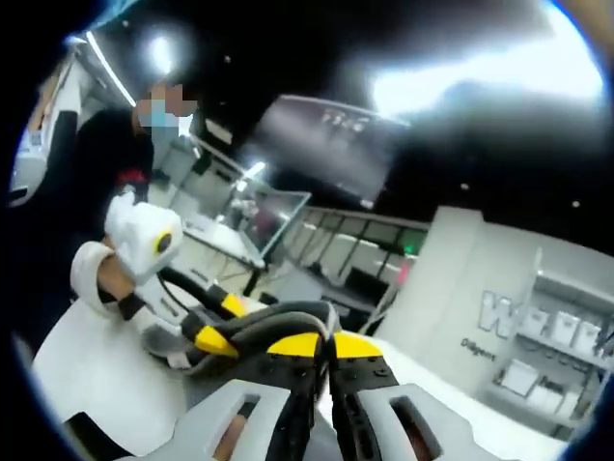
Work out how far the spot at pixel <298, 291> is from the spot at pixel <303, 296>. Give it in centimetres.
10.3

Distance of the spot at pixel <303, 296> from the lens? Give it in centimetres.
227.4

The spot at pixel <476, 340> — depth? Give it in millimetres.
1502

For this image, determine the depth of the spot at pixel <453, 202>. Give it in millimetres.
2521

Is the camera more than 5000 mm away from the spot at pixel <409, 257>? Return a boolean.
False

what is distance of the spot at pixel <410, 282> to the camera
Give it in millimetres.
2485

